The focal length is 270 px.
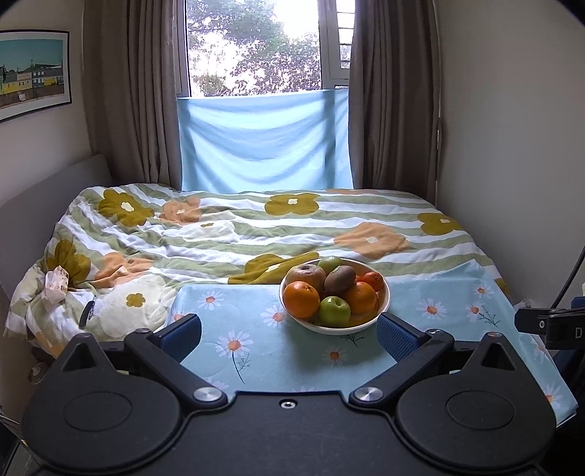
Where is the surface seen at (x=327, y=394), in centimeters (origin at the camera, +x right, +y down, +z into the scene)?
(1.0, 3.7, 6.4)

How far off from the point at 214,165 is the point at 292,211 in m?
0.791

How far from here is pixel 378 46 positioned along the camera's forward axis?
1155 millimetres

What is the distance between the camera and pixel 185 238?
113.9cm

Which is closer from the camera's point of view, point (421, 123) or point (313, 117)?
point (421, 123)

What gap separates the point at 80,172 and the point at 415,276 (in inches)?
70.37

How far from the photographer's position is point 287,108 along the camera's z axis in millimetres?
1539

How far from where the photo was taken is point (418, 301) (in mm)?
487

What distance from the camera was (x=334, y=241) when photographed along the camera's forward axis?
3.444 feet

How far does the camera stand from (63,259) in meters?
0.871

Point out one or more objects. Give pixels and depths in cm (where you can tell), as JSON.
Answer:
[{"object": "bowl", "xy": [384, 306]}, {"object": "pale blue cloth", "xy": [263, 147], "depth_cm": 166.6}, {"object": "bed", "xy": [256, 227], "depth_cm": 117.9}, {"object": "window", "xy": [256, 48]}, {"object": "cream wall", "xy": [512, 110]}]

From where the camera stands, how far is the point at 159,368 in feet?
0.235

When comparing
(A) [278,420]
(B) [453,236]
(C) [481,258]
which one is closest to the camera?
(A) [278,420]

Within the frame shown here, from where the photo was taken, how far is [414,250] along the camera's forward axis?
959 millimetres

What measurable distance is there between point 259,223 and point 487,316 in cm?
97.5

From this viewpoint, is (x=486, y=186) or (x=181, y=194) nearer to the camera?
(x=486, y=186)

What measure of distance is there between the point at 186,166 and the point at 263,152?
0.548 m

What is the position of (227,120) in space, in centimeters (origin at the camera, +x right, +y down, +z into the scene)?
(-39.3, -86.0, 157.3)
